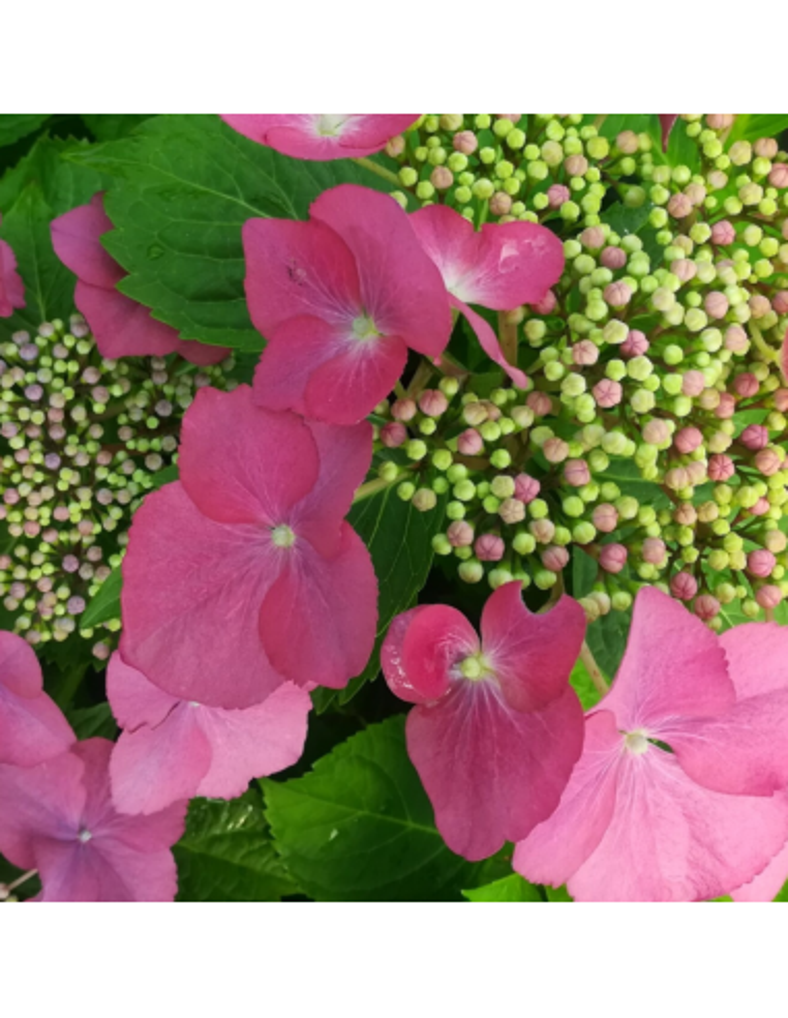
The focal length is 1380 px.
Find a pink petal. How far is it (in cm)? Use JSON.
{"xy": [197, 603], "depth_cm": 20.6}
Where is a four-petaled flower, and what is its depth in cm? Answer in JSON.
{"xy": [489, 714], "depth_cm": 20.1}
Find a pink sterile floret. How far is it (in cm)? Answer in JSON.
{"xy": [253, 557], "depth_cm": 21.0}
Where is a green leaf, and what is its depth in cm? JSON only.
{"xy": [201, 218], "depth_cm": 26.2}
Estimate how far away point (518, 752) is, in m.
0.195
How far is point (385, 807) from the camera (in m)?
0.280
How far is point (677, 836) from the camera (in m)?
0.213
